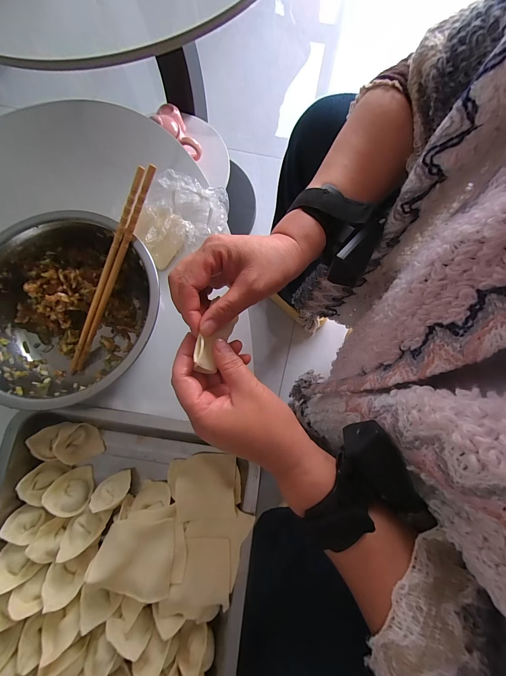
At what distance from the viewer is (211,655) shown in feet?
0.827

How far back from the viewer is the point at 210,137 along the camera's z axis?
2.044ft

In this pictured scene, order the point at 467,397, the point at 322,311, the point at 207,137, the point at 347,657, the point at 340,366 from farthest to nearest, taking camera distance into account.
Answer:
1. the point at 207,137
2. the point at 322,311
3. the point at 340,366
4. the point at 347,657
5. the point at 467,397

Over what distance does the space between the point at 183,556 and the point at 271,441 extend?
162 millimetres

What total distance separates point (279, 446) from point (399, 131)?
0.291 meters

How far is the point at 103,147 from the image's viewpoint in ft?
1.624

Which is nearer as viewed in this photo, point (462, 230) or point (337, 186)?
point (462, 230)

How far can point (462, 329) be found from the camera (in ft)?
0.587

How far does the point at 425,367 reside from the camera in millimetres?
202

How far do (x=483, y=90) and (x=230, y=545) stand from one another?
15.48 inches

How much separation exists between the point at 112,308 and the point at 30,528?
235 mm

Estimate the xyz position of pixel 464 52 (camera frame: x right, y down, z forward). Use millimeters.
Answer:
(157, -212, 211)

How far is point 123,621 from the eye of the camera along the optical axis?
0.261m

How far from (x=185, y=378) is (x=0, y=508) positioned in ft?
0.825

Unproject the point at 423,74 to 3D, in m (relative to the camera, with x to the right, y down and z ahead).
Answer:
(0.140, -0.217, 0.234)

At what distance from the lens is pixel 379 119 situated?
0.255 meters

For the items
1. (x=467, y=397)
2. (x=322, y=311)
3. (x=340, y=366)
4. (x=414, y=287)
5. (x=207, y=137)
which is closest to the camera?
(x=467, y=397)

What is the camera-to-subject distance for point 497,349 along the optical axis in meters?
0.156

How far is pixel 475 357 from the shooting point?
16.7 centimetres

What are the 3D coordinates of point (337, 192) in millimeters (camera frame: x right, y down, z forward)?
(75, -130, 254)

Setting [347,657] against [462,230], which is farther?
[347,657]

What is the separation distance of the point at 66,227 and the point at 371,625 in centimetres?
44.9

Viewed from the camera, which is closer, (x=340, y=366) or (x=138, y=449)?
(x=138, y=449)
